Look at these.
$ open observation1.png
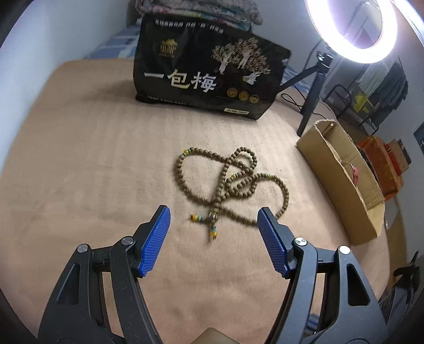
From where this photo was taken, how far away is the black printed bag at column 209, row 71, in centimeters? 21.9 centimeters
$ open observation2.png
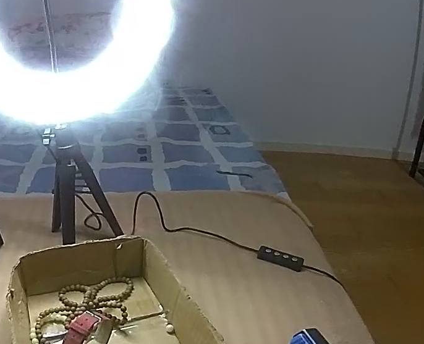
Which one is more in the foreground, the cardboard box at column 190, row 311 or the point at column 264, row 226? the cardboard box at column 190, row 311
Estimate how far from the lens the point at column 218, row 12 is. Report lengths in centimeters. 161.6 centimeters
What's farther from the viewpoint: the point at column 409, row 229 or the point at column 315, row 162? the point at column 315, row 162
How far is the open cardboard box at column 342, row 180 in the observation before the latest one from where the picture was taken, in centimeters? 21.3 centimeters
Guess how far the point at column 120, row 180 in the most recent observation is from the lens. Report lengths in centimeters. 76.4 centimeters
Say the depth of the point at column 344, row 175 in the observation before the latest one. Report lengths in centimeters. 20.7 centimeters
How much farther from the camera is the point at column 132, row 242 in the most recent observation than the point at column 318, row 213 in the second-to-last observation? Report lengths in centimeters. 23.3 centimeters
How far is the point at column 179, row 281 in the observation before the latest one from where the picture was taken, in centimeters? 12.8 centimeters
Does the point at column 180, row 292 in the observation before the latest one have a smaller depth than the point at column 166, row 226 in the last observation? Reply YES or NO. YES
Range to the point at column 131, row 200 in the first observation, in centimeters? 15.7 centimeters
